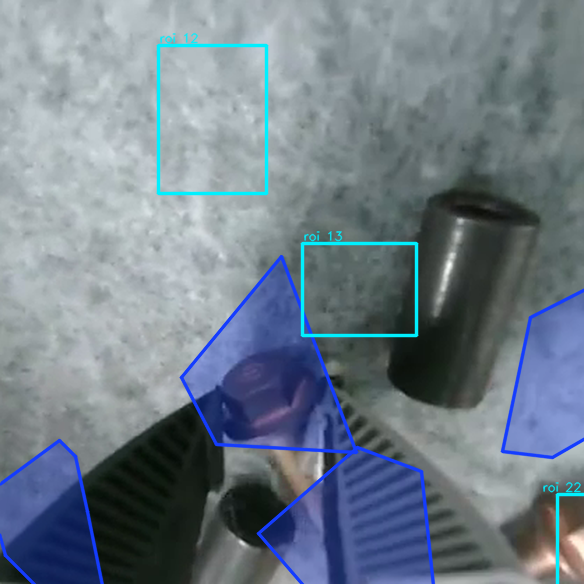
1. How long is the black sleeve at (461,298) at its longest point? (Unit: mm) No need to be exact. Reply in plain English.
I'd say 37 mm.
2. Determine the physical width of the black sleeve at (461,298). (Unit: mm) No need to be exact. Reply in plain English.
Around 18 mm across.
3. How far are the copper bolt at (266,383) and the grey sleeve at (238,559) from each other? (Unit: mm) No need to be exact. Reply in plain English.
That's roughly 43 mm.
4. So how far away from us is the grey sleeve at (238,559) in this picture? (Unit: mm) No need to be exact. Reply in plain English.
132 mm from the camera.
